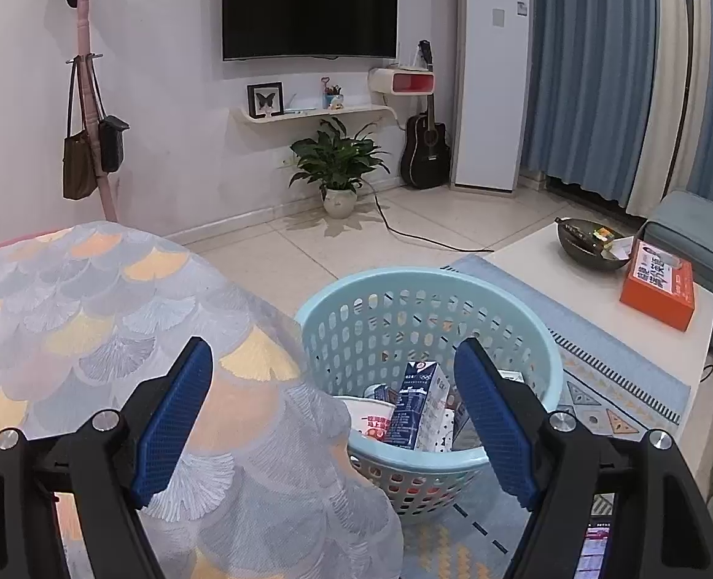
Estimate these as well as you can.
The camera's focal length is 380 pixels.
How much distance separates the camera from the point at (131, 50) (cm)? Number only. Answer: 115.5
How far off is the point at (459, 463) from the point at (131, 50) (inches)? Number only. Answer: 69.8
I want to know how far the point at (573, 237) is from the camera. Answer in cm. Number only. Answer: 94.1
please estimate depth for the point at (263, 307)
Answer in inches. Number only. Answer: 10.3
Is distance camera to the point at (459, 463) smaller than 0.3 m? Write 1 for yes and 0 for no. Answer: 1
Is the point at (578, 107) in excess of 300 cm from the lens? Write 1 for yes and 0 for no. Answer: 0
